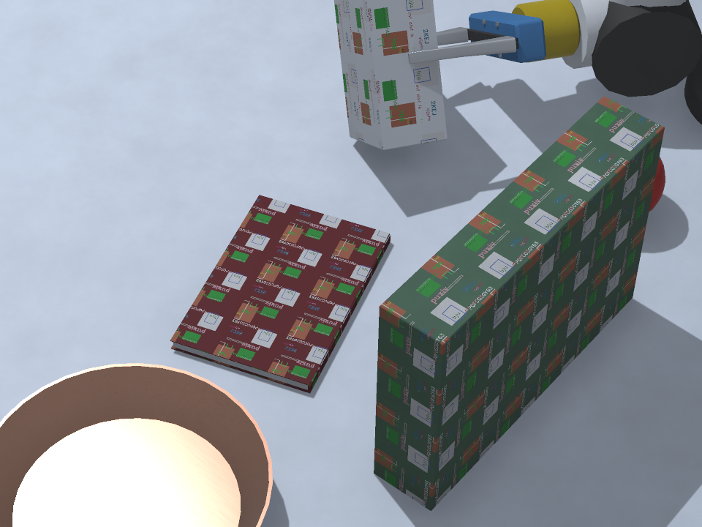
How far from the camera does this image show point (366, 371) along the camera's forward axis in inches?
62.41

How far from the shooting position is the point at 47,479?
1.50 m

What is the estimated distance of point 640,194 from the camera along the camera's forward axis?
1522 mm

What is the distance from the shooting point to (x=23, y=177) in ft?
5.72

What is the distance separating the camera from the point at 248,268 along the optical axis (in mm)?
1651

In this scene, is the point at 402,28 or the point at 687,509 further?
the point at 402,28

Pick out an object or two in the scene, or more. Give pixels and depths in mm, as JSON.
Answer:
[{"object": "book", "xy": [281, 293], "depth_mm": 1630}]

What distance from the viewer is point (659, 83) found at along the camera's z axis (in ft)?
5.83

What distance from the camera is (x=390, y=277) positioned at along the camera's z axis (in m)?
1.66

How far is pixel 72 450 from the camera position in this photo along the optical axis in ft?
4.98

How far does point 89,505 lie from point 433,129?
1.583ft

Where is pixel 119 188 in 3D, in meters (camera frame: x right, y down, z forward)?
(-0.222, -0.072, 1.734)

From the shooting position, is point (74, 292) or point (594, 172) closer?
point (594, 172)

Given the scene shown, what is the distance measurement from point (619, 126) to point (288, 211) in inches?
14.01

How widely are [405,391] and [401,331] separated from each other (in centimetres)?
6.6

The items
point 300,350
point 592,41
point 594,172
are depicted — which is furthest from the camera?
point 592,41

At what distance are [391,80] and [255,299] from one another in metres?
0.24

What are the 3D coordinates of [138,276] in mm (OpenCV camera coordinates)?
(-195, 12, 1658)
